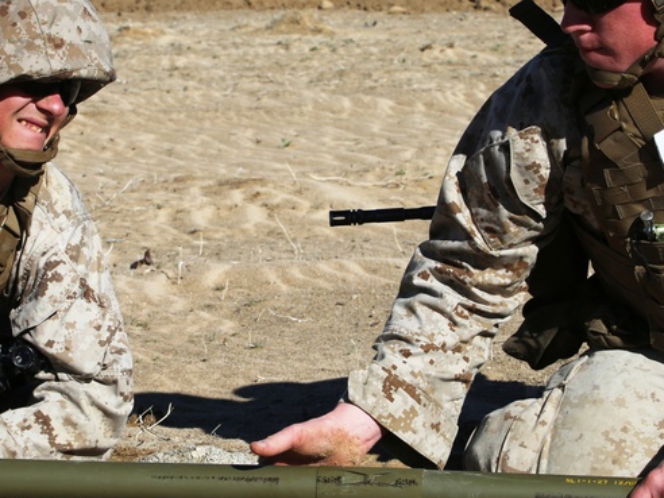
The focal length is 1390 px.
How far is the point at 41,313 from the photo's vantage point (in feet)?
12.9

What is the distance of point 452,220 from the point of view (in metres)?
3.68

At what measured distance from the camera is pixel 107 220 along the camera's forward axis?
26.2 feet

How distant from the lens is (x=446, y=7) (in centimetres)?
1824

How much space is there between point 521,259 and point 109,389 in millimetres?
1261

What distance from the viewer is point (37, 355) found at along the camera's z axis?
156 inches

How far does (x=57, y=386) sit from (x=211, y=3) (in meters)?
15.7

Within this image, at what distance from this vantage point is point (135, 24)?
1643 cm

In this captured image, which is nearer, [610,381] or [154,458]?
[610,381]

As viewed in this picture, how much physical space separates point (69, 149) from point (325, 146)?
185 centimetres

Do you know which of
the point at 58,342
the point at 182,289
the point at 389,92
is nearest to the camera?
the point at 58,342

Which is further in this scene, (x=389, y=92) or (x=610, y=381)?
(x=389, y=92)

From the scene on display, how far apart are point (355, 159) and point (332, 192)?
3.67ft

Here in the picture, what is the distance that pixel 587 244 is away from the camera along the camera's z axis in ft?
12.5

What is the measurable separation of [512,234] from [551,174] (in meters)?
0.19

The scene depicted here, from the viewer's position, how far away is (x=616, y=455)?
3.57 meters

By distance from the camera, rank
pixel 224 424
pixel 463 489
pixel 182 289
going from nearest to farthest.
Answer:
pixel 463 489 → pixel 224 424 → pixel 182 289

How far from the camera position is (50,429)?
3.96m

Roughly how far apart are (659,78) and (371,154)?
6310mm

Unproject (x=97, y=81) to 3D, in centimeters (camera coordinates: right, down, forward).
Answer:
(-64, -45, 374)

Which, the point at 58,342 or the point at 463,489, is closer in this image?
the point at 463,489

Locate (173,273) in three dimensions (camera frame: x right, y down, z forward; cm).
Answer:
(-79, 12, 690)

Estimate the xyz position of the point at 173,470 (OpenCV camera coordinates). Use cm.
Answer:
(-37, 52, 327)
